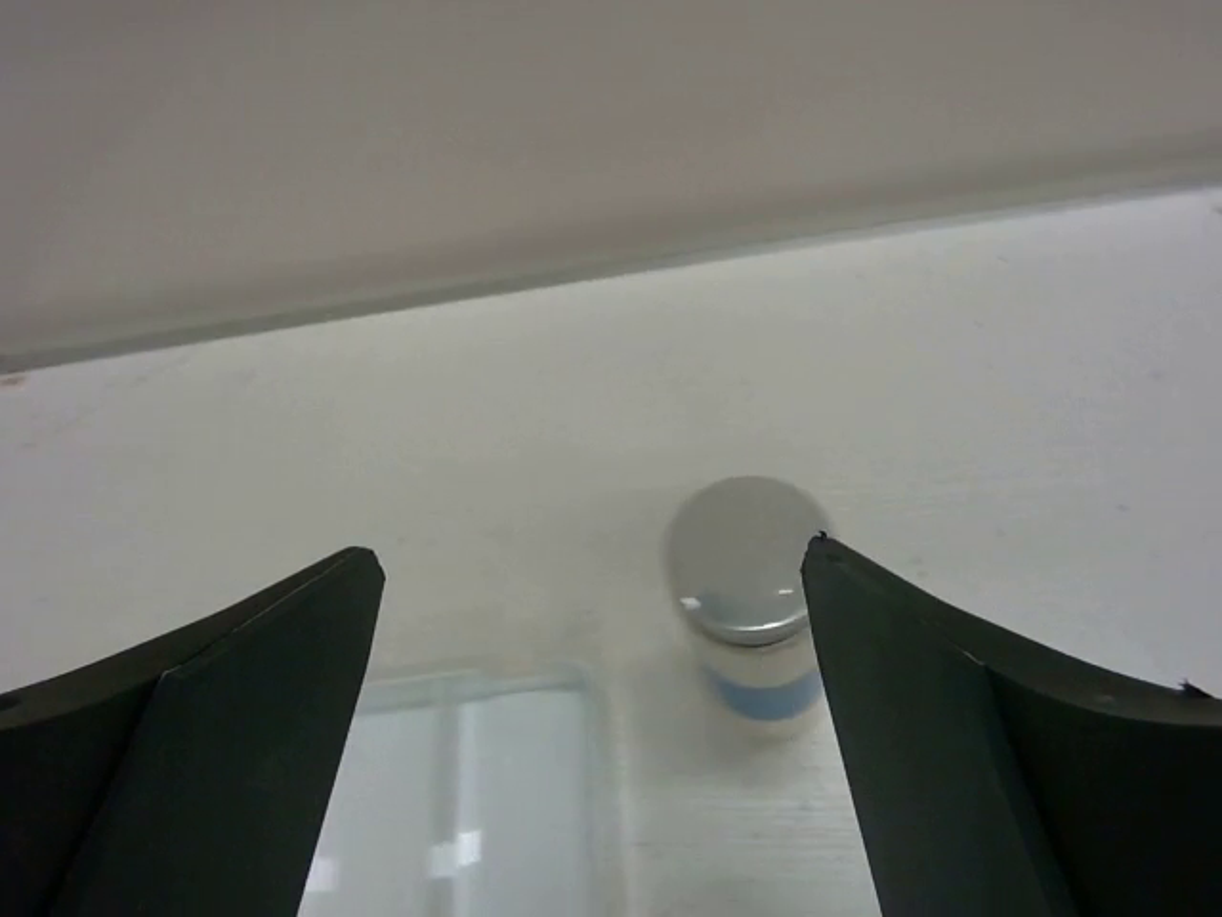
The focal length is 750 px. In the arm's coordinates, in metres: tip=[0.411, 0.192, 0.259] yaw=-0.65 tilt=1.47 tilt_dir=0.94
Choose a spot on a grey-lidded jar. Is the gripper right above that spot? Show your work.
Grey-lidded jar: pixel (749, 608)
Where the gripper would land: (721, 792)
Error right in the image ≈ 0.027 m
Error up in the image ≈ 0.027 m
Image right, in the arm's axes = (cos(yaw), sin(yaw)) = (cos(-0.65), sin(-0.65)) = (0.796, -0.605)
Image up, in the arm's axes = (-sin(yaw), cos(yaw)) = (0.605, 0.796)
Move = error right × image right + error up × image up = 0.027 × (0.796, -0.605) + 0.027 × (0.605, 0.796) = (0.038, 0.005) m
Target = tip + move = (0.411, 0.192) + (0.038, 0.005) = (0.449, 0.197) m
Distance to move = √(0.038² + 0.005²) = 0.038 m
Lined up (within 0.02 m)? 0.038 ≥ 0.02, so no
